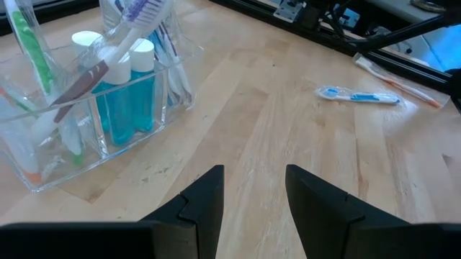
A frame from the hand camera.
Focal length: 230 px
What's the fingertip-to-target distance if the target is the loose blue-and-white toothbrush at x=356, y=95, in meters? 0.373
